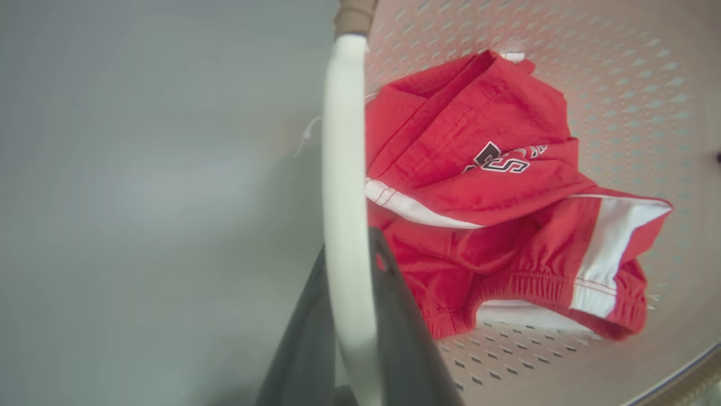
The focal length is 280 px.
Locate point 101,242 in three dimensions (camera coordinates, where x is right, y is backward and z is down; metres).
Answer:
(-0.195, -0.198, 0.020)

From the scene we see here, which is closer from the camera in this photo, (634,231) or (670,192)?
(634,231)

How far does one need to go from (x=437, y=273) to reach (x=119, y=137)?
26.1 centimetres

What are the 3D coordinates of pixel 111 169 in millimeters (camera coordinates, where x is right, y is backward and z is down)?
(-185, -197, -34)

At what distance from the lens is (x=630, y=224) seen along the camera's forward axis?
0.163 m

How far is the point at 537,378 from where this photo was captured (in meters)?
0.169

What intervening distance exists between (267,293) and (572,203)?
0.238 m

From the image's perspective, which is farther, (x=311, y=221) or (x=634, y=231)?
(x=311, y=221)

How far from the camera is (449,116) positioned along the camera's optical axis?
0.630 ft

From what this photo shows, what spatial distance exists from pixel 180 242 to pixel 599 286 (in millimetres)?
288

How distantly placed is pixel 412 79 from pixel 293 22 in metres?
0.115

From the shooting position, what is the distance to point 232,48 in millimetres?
214

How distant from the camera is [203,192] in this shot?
216 mm

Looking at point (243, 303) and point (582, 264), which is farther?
point (243, 303)

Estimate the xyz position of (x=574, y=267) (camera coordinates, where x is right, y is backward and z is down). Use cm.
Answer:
(13.0, -16.5, 3.1)

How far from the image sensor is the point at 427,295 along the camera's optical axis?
21.7 cm

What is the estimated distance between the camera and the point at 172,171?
0.208 m

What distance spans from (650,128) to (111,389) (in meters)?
0.507

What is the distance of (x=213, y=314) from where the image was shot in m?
0.224

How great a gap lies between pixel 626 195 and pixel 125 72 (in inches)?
14.03

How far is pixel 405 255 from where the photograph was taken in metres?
0.215
